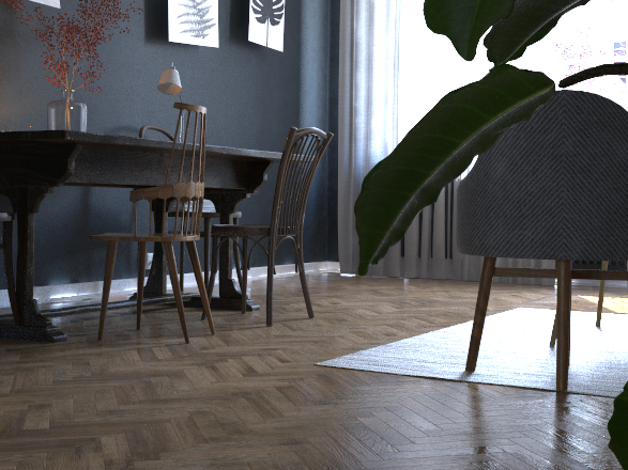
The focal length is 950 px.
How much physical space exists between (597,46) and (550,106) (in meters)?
4.05

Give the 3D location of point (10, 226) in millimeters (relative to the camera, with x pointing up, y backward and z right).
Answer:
(30, -3422, -1077)

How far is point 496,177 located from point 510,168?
55 mm

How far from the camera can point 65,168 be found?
332cm

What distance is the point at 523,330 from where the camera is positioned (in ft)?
12.4

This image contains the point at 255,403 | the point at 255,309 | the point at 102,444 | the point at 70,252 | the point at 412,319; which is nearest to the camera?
the point at 102,444

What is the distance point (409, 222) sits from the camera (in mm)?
627

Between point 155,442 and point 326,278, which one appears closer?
point 155,442

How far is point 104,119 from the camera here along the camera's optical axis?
5.02m

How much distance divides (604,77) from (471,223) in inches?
147

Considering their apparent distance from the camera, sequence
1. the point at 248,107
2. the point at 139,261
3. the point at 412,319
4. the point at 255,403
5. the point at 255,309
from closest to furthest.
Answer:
the point at 255,403 → the point at 139,261 → the point at 412,319 → the point at 255,309 → the point at 248,107

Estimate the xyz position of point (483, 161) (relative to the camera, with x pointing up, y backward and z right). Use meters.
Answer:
(0.21, -2.67, 0.48)

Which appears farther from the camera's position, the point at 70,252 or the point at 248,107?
the point at 248,107

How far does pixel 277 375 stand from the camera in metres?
2.76

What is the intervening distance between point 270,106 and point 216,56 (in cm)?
66

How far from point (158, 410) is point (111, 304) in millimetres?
1883

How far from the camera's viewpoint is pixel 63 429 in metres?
2.08

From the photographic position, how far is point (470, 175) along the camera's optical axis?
2734mm

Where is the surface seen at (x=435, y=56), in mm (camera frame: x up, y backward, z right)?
(1232, -6451, 838)

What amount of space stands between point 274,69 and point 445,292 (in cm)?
200

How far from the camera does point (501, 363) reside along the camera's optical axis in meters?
2.97

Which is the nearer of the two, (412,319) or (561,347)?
(561,347)

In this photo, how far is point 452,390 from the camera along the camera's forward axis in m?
2.55
